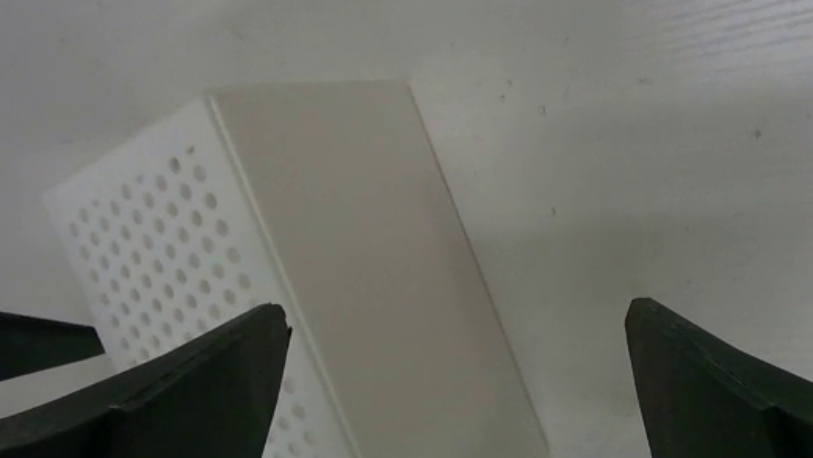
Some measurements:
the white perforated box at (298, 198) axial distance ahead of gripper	61 mm.
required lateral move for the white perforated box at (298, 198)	Left.
